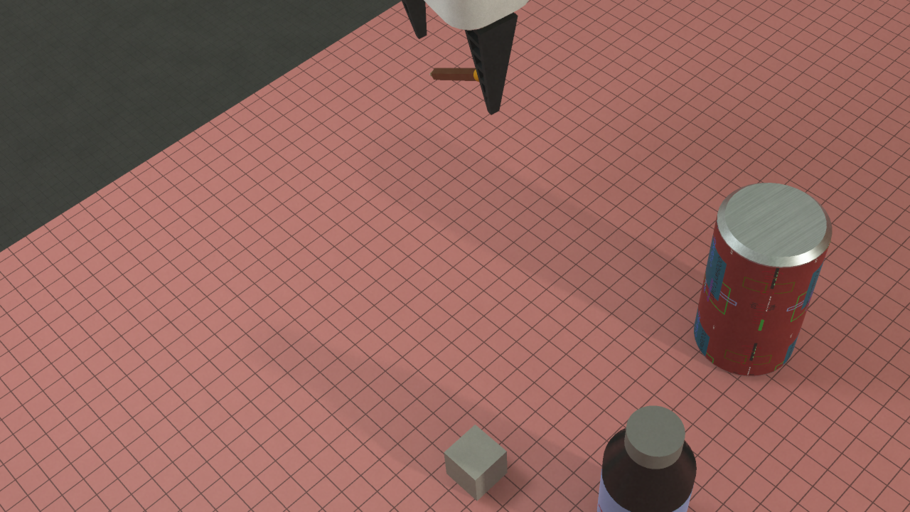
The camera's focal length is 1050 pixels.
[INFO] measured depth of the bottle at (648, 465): 21.3 in
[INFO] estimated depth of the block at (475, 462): 24.9 in
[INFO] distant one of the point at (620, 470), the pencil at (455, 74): the pencil at (455, 74)
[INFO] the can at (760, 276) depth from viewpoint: 24.1 in
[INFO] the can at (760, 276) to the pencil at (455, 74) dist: 8.7 in
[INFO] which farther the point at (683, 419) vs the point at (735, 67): the point at (735, 67)
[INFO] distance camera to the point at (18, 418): 27.7 in
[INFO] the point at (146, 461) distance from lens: 26.6 in
